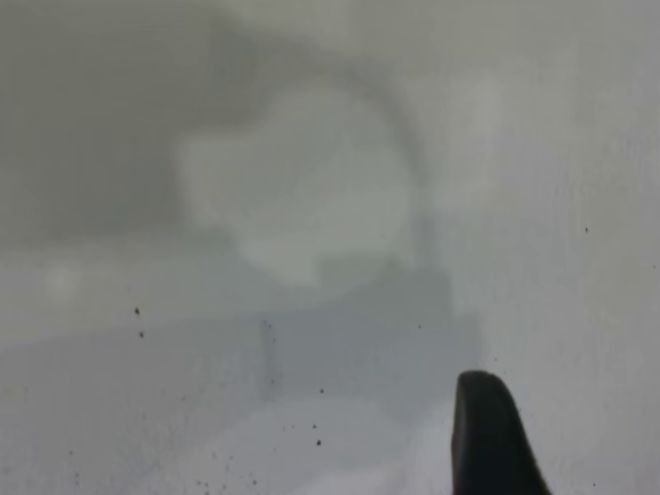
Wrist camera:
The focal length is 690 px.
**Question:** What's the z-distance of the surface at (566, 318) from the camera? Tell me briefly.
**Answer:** Approximately 20.1 centimeters.

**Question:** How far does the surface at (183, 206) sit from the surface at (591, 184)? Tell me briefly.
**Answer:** 11.3 centimeters

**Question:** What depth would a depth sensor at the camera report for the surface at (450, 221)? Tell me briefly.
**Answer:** Close to 18.1 centimeters.

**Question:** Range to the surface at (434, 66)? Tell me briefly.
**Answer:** Depth: 17.1 centimeters.

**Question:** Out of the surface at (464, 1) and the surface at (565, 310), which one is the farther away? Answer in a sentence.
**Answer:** The surface at (565, 310) is deeper.

